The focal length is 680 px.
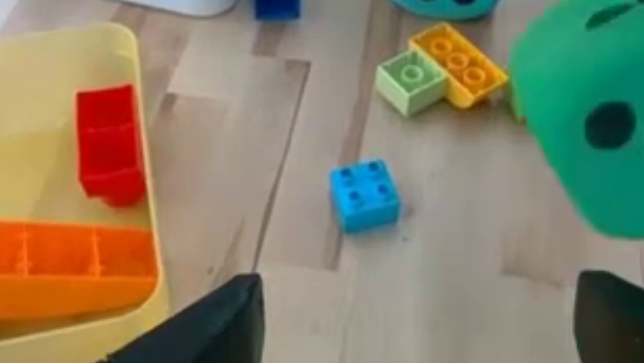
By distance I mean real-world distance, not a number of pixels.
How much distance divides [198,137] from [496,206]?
18.6 cm

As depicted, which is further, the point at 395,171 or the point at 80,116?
the point at 395,171

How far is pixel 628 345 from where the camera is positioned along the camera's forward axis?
87 millimetres

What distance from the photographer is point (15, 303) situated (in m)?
0.32

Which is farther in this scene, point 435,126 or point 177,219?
point 435,126

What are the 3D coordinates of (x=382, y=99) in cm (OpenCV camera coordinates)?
(4.1, -5.4, 44.4)

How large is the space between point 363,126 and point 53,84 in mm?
186

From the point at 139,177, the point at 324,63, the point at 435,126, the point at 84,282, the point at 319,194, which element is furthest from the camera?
the point at 324,63

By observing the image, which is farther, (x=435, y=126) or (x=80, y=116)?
(x=435, y=126)

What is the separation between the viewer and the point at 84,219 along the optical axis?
0.39m

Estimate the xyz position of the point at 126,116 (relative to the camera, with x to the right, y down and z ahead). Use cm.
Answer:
(-10.7, -3.6, 38.1)

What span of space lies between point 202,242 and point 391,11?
0.23 meters

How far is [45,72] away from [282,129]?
14.1 centimetres

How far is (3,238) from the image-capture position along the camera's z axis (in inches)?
12.65

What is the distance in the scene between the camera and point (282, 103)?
44.2cm

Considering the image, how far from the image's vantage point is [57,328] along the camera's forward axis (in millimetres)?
346

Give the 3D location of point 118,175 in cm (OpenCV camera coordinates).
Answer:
(-10.6, -0.3, 36.5)

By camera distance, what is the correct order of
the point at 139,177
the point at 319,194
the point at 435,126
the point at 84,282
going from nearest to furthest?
the point at 84,282, the point at 139,177, the point at 319,194, the point at 435,126

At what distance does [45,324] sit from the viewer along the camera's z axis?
0.35m

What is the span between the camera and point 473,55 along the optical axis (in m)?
0.44

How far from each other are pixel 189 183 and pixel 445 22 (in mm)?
220

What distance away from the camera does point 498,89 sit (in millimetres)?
428

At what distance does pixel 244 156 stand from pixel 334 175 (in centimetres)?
6.4
